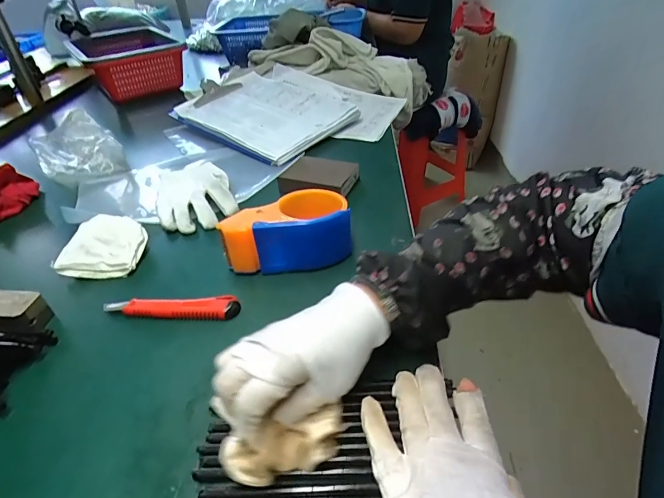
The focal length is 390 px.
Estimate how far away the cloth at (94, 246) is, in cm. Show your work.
Edge pixels: (62, 249), (144, 249)
Real span: about 9.6 cm
Span in the image = 144 - 62 = 82 px
Distance = focal length * real span / span in the image = 390 * 9.6 / 82 = 45.7 cm
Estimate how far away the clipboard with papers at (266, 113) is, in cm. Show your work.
Edge pixels: (174, 109), (359, 115)
Real span: about 35.3 cm
Span in the image = sqrt((359 - 174)^2 + (115 - 109)^2) = 185 px
Distance = focal length * real span / span in the image = 390 * 35.3 / 185 = 74.4 cm
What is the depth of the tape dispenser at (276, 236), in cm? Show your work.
Edge pixels: (223, 249), (350, 220)
Real span: about 14.3 cm
Span in the image = sqrt((350 - 223)^2 + (249 - 220)^2) = 130 px
Distance = focal length * real span / span in the image = 390 * 14.3 / 130 = 42.9 cm
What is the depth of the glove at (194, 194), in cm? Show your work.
Edge pixels: (156, 206), (238, 207)
Real span: about 11.8 cm
Span in the image = sqrt((238 - 156)^2 + (207 - 206)^2) = 82 px
Distance = focal length * real span / span in the image = 390 * 11.8 / 82 = 56.1 cm
